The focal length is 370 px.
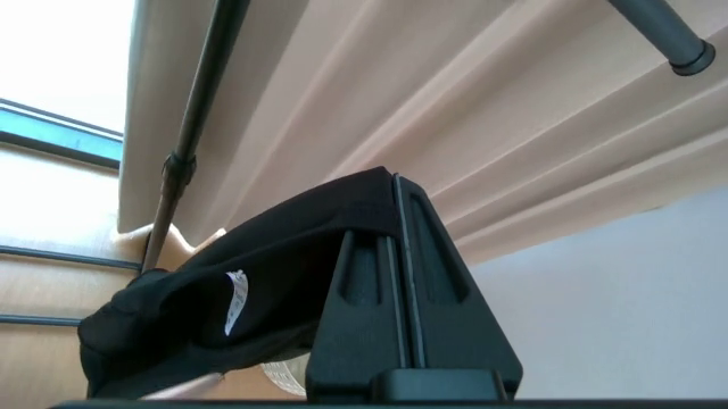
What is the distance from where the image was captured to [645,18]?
0.34 metres

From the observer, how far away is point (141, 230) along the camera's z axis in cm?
109.7
